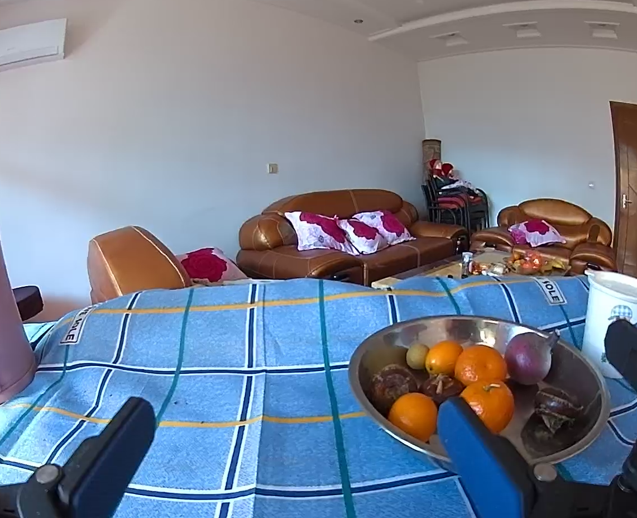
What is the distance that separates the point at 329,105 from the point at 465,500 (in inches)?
140.76

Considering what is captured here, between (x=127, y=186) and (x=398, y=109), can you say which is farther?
(x=398, y=109)

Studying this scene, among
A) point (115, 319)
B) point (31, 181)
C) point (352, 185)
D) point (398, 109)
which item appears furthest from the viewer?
point (398, 109)

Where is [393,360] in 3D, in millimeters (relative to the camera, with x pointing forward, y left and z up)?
(321, -75, -98)

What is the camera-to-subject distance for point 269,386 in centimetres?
30.6

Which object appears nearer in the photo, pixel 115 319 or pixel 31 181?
pixel 115 319

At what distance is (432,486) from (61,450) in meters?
0.290

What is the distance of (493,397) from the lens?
20.9 centimetres

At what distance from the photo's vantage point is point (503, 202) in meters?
3.781

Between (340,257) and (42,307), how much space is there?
1.934 meters

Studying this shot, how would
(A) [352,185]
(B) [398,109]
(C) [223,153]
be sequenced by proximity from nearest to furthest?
1. (C) [223,153]
2. (A) [352,185]
3. (B) [398,109]

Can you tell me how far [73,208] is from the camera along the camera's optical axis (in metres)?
1.892

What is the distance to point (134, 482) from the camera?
17.7 centimetres

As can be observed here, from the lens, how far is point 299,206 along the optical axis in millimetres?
2877

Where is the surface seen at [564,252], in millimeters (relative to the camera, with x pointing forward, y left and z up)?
(2597, -2306, 140)

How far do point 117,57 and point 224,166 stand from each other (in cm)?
129.5

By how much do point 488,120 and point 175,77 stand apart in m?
3.594

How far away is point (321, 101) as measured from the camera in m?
3.226

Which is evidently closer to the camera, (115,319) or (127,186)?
(115,319)

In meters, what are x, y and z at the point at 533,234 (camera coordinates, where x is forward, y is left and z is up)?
(2.872, -2.111, 0.304)

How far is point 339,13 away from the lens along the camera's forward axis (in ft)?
9.852

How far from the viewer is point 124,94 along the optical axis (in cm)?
202.0

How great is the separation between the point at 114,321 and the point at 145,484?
0.239 meters
